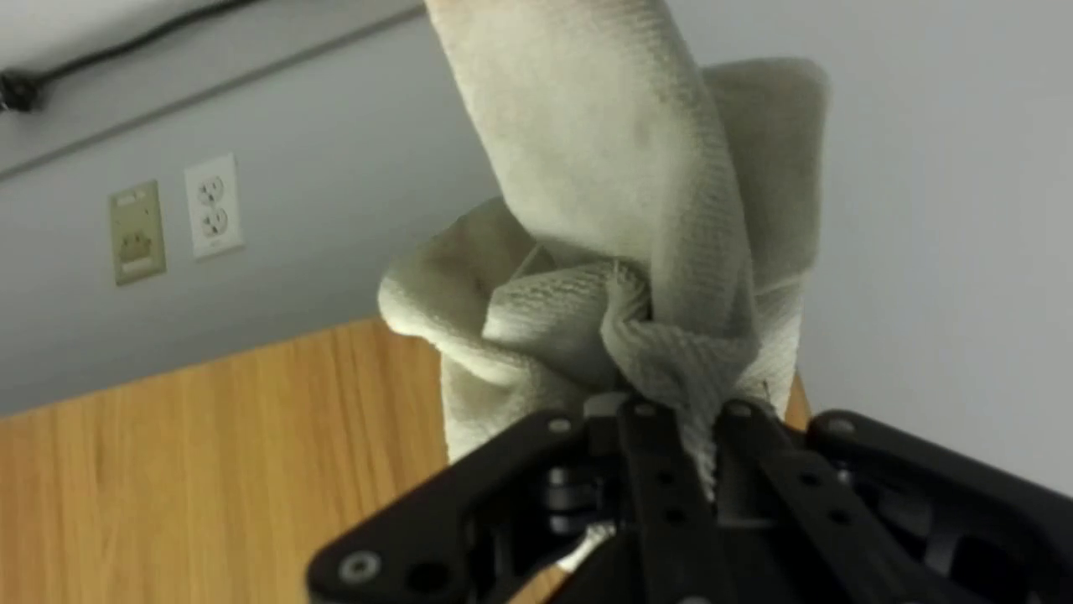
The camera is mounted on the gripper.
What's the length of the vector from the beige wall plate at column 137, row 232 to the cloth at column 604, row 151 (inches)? 30.6
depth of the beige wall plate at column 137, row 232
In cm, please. 74.2
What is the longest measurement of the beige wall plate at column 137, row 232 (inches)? 4.6
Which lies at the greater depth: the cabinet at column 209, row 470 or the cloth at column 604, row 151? cabinet
